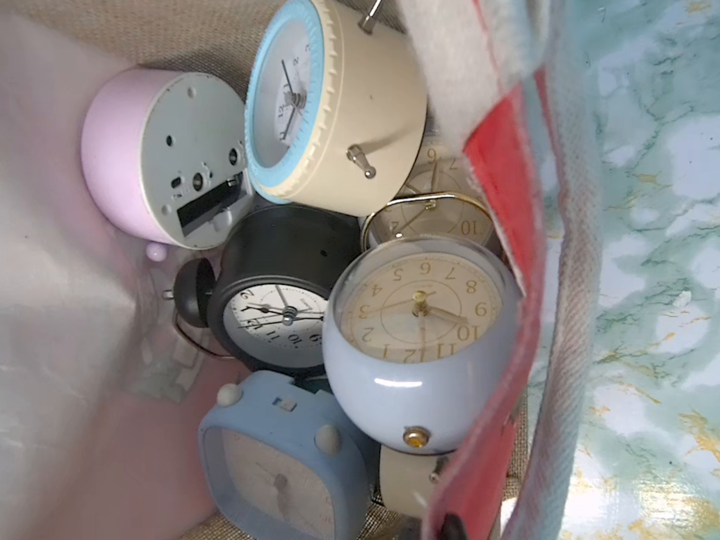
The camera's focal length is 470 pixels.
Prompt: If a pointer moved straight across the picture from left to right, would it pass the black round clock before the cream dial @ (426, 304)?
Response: yes

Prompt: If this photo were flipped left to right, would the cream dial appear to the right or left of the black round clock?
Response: left

